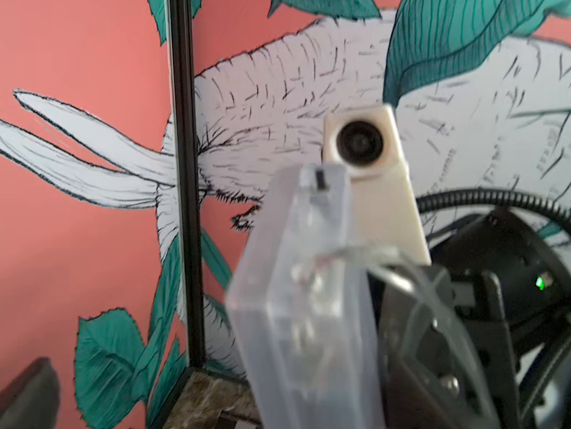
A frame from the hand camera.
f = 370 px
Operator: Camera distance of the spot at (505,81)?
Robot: 22.5 inches
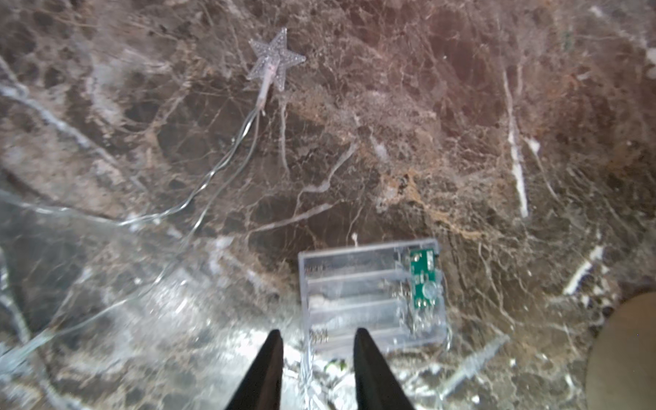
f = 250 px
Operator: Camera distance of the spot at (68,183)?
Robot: 4.4 inches
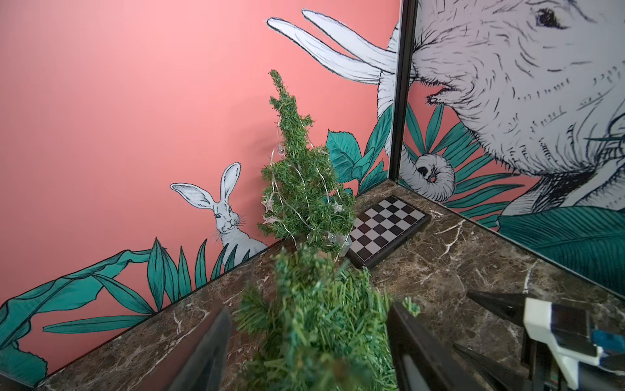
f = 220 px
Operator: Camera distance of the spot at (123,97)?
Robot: 15.9 inches
